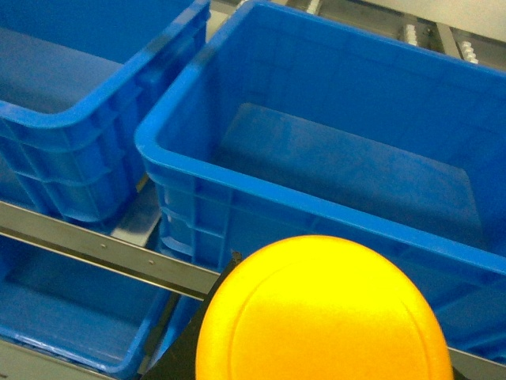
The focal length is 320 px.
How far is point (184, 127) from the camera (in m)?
0.293
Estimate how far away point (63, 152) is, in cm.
24.8
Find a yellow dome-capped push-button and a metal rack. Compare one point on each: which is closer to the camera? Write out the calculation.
Yellow dome-capped push-button: pixel (315, 308), depth ≈ 7.4 cm
Metal rack: pixel (120, 252), depth ≈ 34.3 cm
Comparison: 7.4 < 34.3
Answer: yellow dome-capped push-button
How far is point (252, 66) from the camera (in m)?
0.478
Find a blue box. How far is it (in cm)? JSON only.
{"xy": [83, 73], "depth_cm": 50.8}
